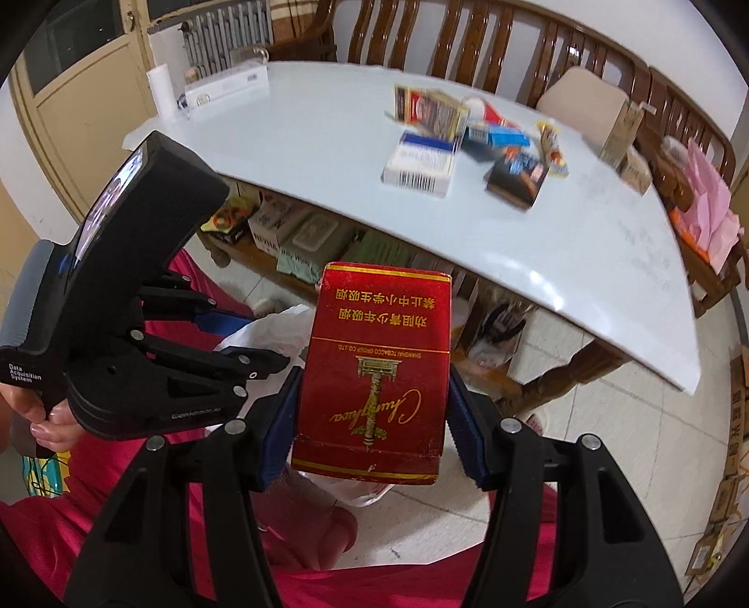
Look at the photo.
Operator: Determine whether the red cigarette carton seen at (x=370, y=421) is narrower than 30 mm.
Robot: no
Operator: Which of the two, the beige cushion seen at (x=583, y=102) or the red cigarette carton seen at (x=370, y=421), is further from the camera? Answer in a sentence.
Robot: Checking the beige cushion seen at (x=583, y=102) against the red cigarette carton seen at (x=370, y=421), the farther from the camera turns out to be the beige cushion.
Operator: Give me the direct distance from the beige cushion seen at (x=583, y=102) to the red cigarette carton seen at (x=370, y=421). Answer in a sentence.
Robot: Between the beige cushion seen at (x=583, y=102) and the red cigarette carton seen at (x=370, y=421), the distance is 1319 mm.
